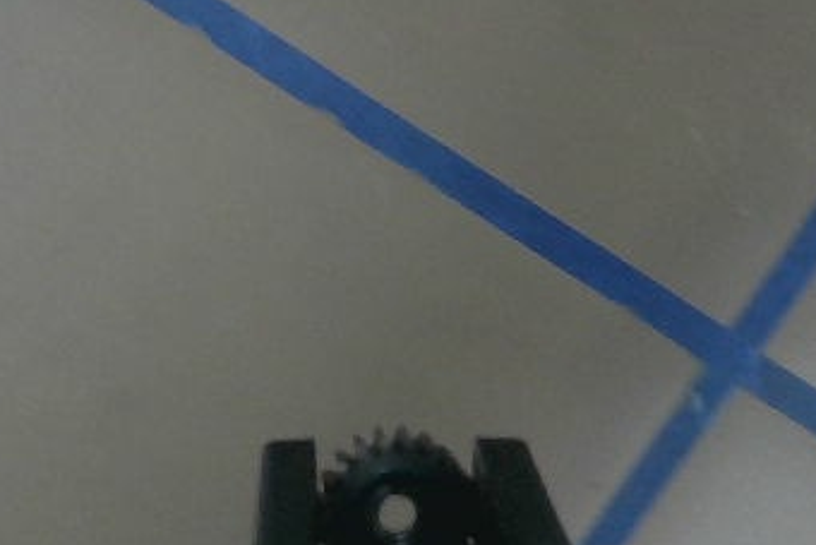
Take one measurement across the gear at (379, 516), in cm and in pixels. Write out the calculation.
Real size ≈ 1.9 cm
Opposite edges: (322, 516), (474, 516)
Apparent size = 474 - 322 = 152 px
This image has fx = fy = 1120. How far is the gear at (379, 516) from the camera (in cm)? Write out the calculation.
Depth = focal length · real size / apparent size = 1120 · 1.9 / 152 = 14.0 cm
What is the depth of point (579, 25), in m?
0.264
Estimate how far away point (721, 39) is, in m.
0.265
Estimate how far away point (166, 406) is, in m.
0.274
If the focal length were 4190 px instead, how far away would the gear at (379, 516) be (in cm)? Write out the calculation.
Depth = focal length · real size / apparent size = 4190 · 1.9 / 152 = 52.4 cm
